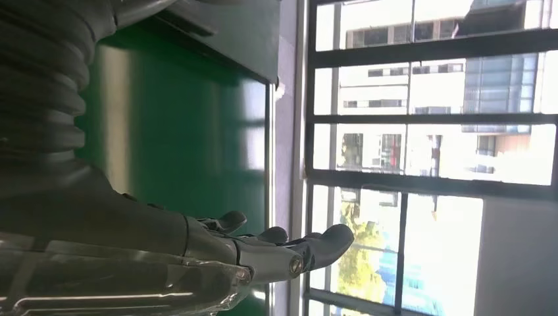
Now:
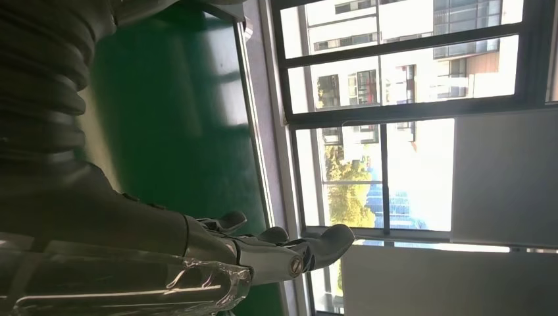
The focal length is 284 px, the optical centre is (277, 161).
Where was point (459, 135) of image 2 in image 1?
[485, 215]
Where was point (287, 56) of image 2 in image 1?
[315, 113]
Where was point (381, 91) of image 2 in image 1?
[405, 156]
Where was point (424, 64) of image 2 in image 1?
[451, 136]
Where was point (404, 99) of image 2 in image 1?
[428, 167]
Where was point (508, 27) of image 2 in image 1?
[541, 116]
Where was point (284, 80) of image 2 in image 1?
[309, 134]
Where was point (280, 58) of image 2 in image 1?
[308, 113]
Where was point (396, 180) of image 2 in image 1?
[412, 250]
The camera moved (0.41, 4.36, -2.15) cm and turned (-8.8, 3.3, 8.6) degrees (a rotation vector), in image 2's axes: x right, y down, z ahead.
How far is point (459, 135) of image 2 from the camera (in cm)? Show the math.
Match in image 1: (485, 215)
Lens distortion: small
Corrected for the turn = (485, 215) rotated by (8.8, -3.3, -8.6) degrees = (461, 141)
Shift in y = 141 - 135 = 6 px, too small to triangulate
Depth by eye ≈ 194.0 cm
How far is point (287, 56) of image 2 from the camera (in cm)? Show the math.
Match in image 1: (315, 113)
Lens distortion: small
Corrected for the turn = (315, 113) rotated by (8.8, -3.3, -8.6) degrees = (288, 63)
Shift in y = 63 - 56 = 7 px, too small to triangulate
Depth by eye ≈ 238.7 cm
